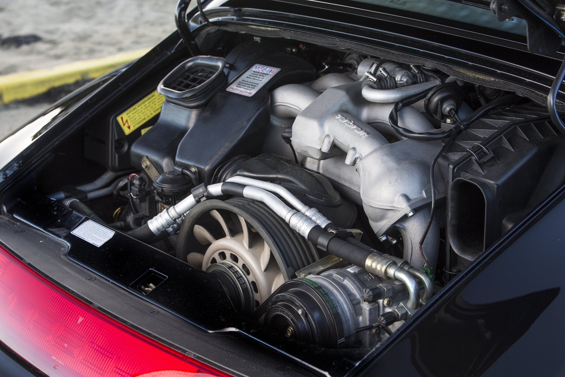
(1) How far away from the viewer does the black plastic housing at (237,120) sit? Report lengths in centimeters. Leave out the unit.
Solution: 197.2
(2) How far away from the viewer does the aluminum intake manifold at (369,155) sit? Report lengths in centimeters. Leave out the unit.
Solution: 172.7
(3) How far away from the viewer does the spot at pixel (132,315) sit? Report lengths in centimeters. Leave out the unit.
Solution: 151.2
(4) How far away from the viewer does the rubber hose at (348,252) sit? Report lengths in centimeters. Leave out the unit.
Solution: 155.2
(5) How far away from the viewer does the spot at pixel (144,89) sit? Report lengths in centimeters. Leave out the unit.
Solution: 217.7
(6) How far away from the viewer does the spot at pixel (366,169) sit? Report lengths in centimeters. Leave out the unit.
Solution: 172.0
